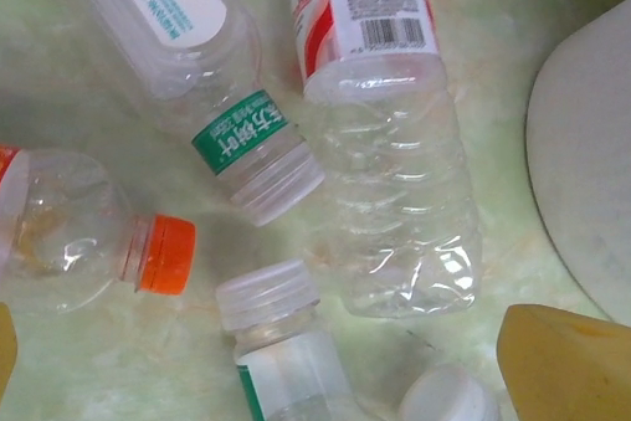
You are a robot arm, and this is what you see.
(1) If the image is turned a quarter turn counterclockwise, does the green-banded bottle at pixel [169, 35] end up higher or lower than the orange-capped bottle at pixel [39, 221]?
Solution: higher
(2) Reading the photo as a north-up map, which of the green-banded bottle at pixel [169, 35] or the orange-capped bottle at pixel [39, 221] would you reach first when walking in from its southern edge?
Solution: the orange-capped bottle
(3) An arrow in the image starts at the white-capped bottle at pixel [380, 159] and ends at the orange-capped bottle at pixel [39, 221]. Ignoring vertical movement, which way does it point, right or left?
Solution: left
(4) To protect a centred gripper from the green-banded bottle at pixel [169, 35], on which side should a bumper pad go, right or left?
Solution: left
(5) Turn the image a quarter turn counterclockwise. Which of the green-banded bottle at pixel [169, 35] or the orange-capped bottle at pixel [39, 221] would then be further right?
Solution: the orange-capped bottle
